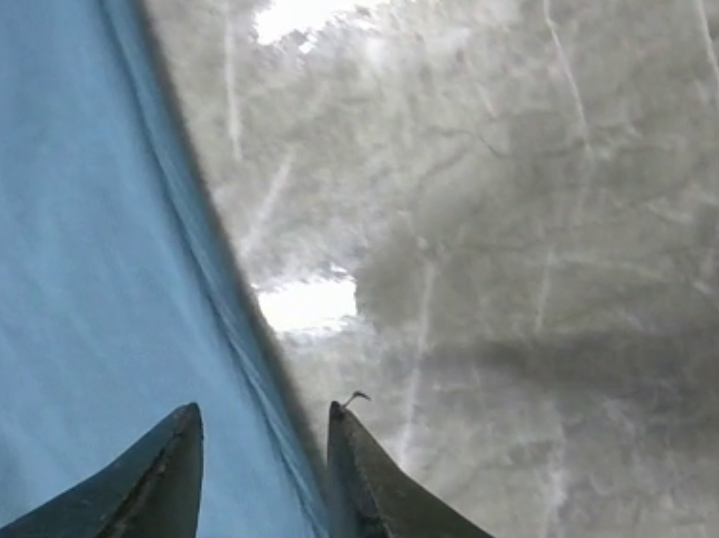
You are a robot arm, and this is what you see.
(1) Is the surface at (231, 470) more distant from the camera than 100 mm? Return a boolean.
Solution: true
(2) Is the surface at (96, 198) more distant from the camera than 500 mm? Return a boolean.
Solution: false
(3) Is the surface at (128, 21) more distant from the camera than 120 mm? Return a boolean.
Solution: true
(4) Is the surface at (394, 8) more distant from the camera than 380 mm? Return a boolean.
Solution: false
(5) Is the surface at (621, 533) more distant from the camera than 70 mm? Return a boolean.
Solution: true
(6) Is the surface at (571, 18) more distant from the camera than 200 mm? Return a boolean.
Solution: false
